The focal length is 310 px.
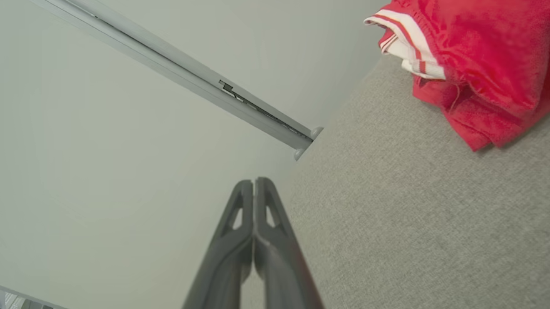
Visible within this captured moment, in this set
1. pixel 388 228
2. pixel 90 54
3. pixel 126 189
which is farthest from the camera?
pixel 126 189

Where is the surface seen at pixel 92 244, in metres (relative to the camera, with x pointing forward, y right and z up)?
(0.927, -0.585, -0.288)

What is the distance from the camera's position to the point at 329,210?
318 mm

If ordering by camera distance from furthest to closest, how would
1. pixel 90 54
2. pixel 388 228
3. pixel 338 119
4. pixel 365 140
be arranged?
pixel 90 54 → pixel 338 119 → pixel 365 140 → pixel 388 228

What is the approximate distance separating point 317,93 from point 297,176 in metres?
0.367

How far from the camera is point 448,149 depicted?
23.1cm

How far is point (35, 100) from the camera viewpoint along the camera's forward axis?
0.706 meters

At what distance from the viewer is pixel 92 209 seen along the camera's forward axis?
86.6 centimetres

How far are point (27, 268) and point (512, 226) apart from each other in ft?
4.241

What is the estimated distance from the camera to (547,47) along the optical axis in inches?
6.36

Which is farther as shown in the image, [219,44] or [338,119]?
[219,44]

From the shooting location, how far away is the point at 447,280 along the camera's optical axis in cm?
18.5

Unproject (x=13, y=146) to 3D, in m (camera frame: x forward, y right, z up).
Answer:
(0.756, -0.703, 0.022)

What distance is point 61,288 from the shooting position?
1.006 m

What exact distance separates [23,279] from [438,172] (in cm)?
131.7

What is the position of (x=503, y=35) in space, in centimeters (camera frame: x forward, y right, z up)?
(17.6, 12.5, 6.5)

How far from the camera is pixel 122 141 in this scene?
0.776 m

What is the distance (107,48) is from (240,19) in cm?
31.0

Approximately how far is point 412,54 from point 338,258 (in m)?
0.174

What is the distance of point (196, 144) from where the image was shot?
0.796 metres

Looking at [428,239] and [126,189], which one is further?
[126,189]

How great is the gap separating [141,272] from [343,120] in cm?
91.4
